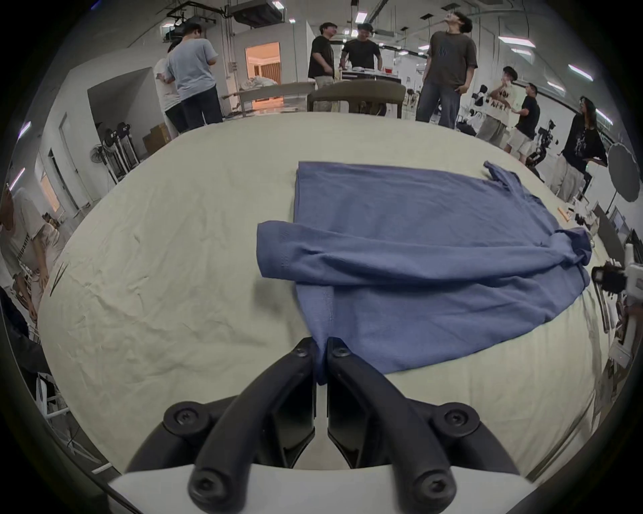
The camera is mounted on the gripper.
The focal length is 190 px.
please estimate depth for the spot at x=283, y=323
(Unit: mm)
147 mm.

How far apart, point to point, are the spot at x=318, y=297 and the spot at x=272, y=231, in mm?
74 mm.

How far off is the spot at x=282, y=135 from whoever took this picture, in mm?
435 mm.

camera to the spot at x=383, y=353 longer than camera to the spot at x=302, y=202? Yes or no?
No.

Between the spot at x=309, y=323 and the spot at x=302, y=202, what's the distance, in mm?
156 mm.

What distance is there between the spot at x=383, y=353 and the spot at x=282, y=135, in mm?
529 mm.

Less than 100 mm from the camera: is that where the spot at x=272, y=231 is? Yes or no?
No.

